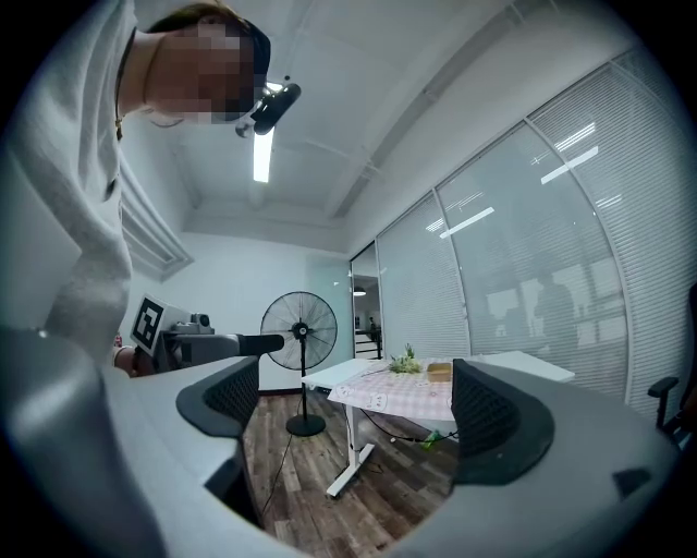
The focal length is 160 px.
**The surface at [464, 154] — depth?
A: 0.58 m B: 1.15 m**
B: 1.15 m

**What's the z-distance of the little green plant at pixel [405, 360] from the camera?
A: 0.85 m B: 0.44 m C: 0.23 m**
A: 0.85 m

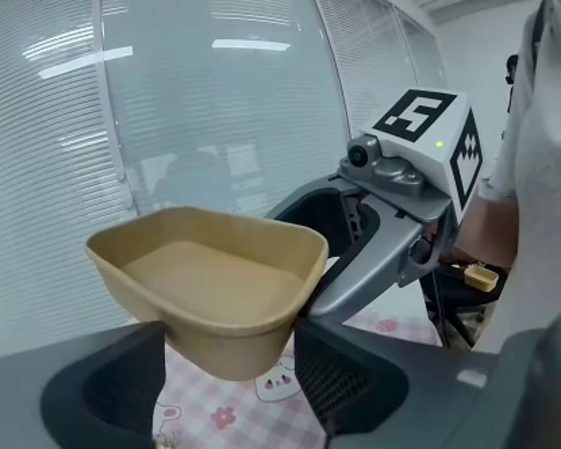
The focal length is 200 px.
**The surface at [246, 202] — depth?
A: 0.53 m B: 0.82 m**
B: 0.82 m

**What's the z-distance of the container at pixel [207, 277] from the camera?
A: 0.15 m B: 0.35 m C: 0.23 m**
A: 0.15 m

